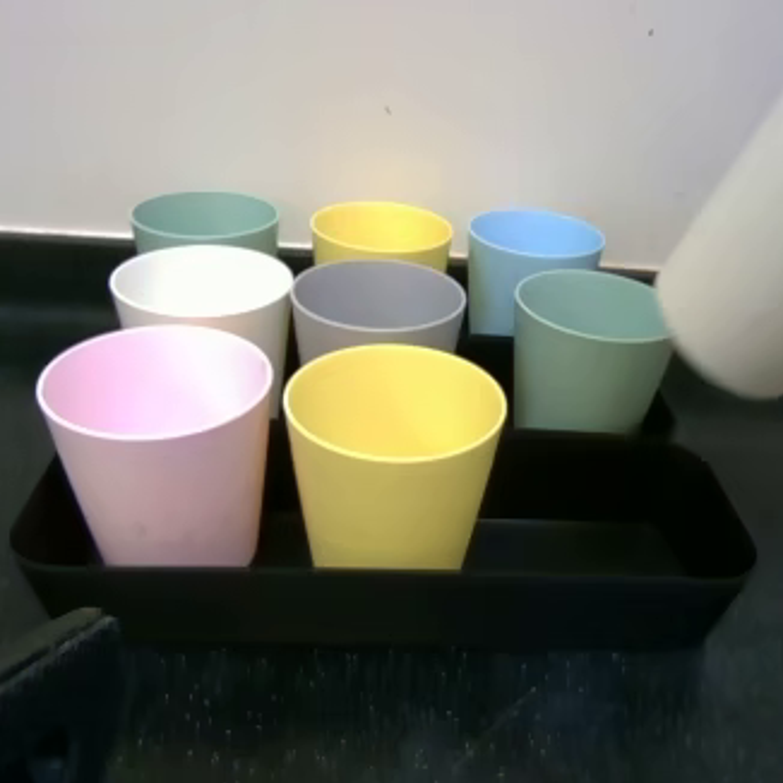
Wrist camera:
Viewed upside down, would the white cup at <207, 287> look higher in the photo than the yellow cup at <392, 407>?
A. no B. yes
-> A. no
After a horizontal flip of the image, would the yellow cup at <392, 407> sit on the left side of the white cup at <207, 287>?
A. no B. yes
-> B. yes
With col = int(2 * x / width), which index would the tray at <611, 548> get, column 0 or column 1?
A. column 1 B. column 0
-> A. column 1
